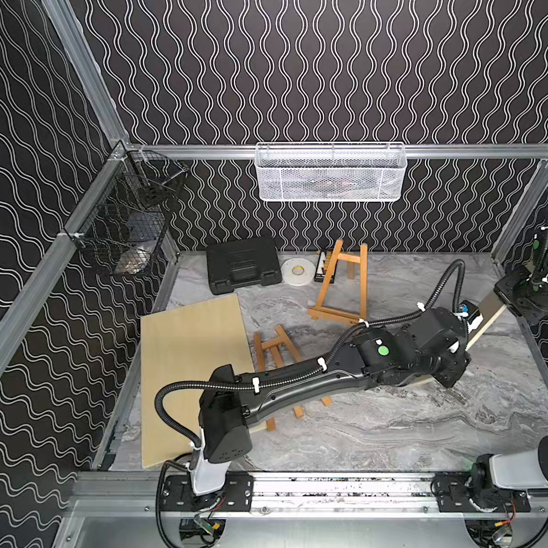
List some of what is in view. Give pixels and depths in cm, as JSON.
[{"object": "white wire mesh basket", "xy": [348, 168], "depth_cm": 61.1}, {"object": "small black tray box", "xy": [318, 276], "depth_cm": 114.3}, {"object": "black plastic tool case", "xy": [231, 265], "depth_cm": 112.0}, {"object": "white tape roll", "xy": [295, 271], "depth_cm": 117.9}]
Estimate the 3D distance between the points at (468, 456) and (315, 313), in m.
0.53
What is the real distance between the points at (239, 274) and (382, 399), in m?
0.58
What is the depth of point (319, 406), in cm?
88.3
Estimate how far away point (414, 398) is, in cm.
90.5
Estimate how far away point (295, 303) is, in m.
1.10
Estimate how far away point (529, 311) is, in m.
0.64
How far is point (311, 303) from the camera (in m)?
1.08
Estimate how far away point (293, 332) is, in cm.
102.7
